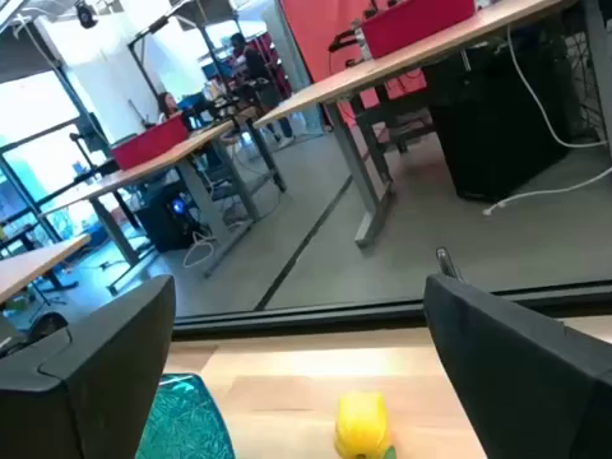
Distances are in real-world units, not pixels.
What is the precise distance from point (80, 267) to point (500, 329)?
4.736m

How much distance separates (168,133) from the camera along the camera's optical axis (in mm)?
2957

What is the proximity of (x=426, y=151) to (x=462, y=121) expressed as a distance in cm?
116.8

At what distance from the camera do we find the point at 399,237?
2220 mm

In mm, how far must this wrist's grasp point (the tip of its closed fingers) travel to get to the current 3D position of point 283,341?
324

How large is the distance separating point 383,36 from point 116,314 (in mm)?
2343

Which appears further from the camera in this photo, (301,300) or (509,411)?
(301,300)

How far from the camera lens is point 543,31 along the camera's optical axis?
201.1 centimetres

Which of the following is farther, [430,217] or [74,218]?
[74,218]

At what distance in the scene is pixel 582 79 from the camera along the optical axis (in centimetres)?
242.2

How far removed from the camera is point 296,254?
254.2cm

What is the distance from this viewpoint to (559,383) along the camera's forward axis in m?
0.068

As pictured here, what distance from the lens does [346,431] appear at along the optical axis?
268 millimetres

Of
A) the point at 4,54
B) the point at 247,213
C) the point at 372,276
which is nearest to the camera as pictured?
the point at 372,276

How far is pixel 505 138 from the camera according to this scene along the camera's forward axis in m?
2.041

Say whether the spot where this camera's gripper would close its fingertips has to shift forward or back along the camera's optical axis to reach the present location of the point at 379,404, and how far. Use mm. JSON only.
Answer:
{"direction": "forward", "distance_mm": 173}

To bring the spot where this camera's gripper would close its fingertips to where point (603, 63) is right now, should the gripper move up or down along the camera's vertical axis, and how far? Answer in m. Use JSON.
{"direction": "up", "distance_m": 0.691}

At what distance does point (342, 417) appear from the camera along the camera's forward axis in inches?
10.96

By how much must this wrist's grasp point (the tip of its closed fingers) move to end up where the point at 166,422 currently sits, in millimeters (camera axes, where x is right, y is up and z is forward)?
(-94, -111, 159)

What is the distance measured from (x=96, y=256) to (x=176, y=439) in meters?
4.498

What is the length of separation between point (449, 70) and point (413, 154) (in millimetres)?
1019

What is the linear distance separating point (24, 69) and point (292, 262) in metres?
4.253

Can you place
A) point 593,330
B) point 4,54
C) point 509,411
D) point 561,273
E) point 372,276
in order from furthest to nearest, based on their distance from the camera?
point 4,54
point 372,276
point 561,273
point 593,330
point 509,411

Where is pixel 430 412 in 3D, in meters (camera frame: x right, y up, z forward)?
(0.081, -0.121, 0.280)

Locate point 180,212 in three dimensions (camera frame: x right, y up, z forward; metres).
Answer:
(-1.061, 0.146, 3.422)

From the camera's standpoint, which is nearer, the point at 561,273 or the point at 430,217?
the point at 561,273

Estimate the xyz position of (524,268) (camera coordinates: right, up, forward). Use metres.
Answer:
(0.822, -0.146, 1.633)
